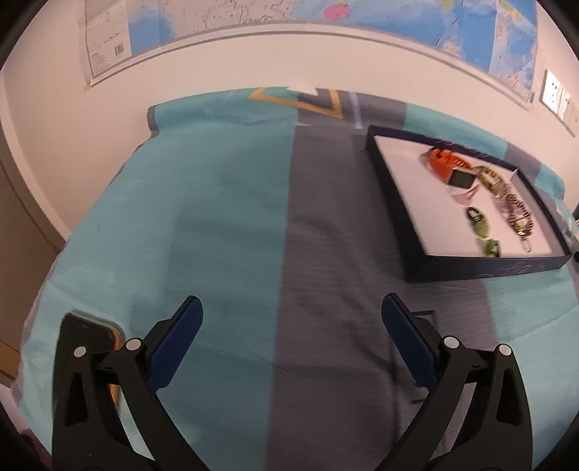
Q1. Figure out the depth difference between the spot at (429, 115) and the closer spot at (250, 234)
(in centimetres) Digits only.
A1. 10.8

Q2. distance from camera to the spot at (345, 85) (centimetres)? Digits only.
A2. 27.9

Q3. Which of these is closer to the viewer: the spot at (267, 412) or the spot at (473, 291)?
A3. spot at (267, 412)

